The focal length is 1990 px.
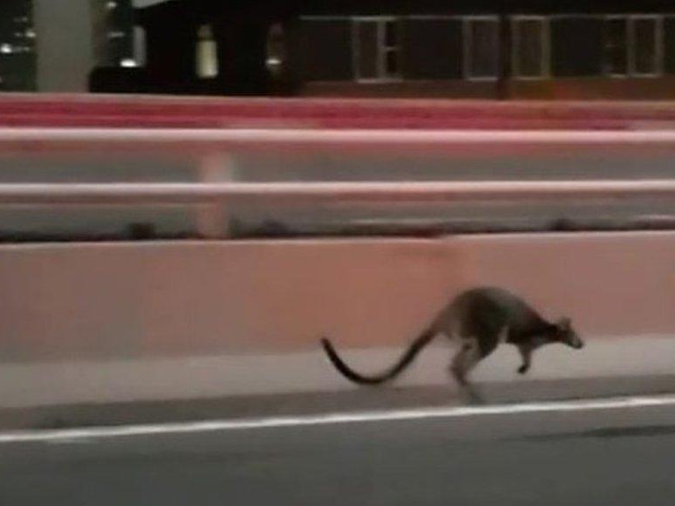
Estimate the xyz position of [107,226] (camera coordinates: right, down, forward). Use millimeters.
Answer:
(-1448, -169, 12514)

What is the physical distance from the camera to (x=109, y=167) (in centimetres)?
1783

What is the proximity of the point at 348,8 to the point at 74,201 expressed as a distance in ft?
149

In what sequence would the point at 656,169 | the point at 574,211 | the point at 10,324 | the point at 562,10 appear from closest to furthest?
the point at 10,324
the point at 574,211
the point at 656,169
the point at 562,10

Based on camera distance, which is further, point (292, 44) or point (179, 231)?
point (292, 44)

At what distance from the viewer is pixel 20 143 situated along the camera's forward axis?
10.5m

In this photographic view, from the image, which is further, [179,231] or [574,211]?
[574,211]

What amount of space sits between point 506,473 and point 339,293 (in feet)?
7.04

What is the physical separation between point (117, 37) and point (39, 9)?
3.36m

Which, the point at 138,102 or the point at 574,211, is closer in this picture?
the point at 574,211

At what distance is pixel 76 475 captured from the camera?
8.50m

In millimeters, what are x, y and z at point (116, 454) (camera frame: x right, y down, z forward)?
(-997, 910, 8960)

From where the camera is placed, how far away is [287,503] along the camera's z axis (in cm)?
794

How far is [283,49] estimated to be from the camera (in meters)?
53.5

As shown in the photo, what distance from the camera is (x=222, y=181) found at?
1076 centimetres

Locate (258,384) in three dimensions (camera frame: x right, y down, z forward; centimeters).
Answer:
(-40, 67, 1018)

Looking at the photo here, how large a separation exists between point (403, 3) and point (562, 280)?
45.9m

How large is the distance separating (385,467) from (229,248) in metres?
2.05

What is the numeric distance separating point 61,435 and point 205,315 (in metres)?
1.18

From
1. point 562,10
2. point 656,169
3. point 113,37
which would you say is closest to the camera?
point 656,169

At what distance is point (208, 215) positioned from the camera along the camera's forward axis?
1084 cm

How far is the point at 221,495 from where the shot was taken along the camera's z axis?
8.09 meters

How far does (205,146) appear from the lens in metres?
10.7
